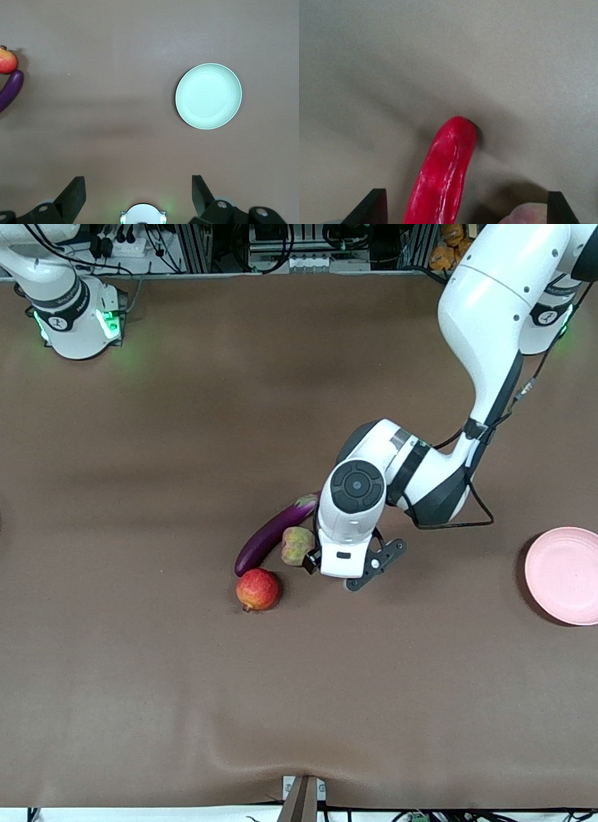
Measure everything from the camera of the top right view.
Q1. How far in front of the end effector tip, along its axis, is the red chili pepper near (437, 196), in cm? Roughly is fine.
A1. approx. 1 cm

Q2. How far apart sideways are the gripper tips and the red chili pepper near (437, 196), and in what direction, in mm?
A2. left 20 mm

